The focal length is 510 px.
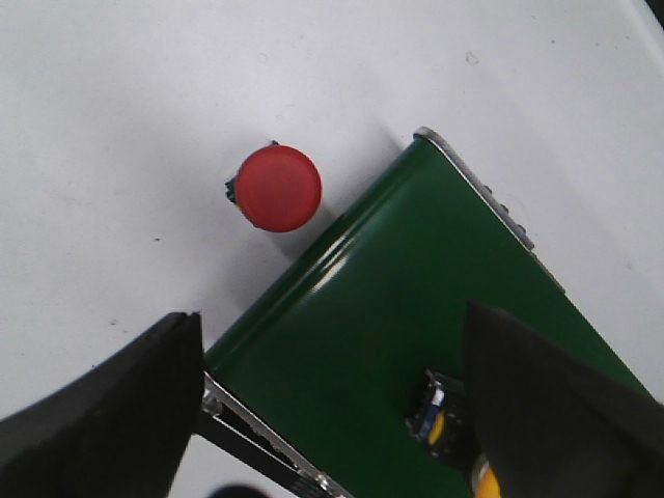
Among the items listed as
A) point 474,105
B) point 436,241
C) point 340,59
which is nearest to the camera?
point 436,241

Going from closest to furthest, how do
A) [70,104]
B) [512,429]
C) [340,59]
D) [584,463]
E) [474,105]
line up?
[584,463]
[512,429]
[70,104]
[340,59]
[474,105]

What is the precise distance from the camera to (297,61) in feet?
0.960

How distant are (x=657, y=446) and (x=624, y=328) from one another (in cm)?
34.8

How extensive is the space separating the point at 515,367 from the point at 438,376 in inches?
6.45

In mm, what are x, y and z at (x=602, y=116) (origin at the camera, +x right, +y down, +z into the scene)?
(178, -72, 339)

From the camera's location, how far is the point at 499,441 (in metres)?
0.100

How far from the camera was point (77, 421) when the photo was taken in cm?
7.0

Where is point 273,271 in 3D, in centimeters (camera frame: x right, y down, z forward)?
(-3.6, 2.7, 30.4)

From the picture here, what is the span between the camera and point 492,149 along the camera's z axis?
326mm

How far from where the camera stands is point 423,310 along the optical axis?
9.96 inches

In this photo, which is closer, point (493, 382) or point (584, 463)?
point (584, 463)

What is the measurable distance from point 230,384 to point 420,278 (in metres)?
0.103

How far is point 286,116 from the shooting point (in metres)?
0.295

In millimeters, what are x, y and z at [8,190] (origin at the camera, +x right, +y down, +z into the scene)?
(-170, -19, 270)

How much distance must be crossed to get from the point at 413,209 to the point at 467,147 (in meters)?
0.100

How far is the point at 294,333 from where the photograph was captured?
0.784 ft

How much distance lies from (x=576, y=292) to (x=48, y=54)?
0.354 meters

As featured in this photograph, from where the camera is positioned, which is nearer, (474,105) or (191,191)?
(191,191)

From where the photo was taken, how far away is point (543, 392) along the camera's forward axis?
0.282 ft

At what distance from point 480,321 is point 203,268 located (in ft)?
0.692

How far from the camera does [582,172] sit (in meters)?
0.342

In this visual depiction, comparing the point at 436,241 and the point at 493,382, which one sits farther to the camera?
the point at 436,241
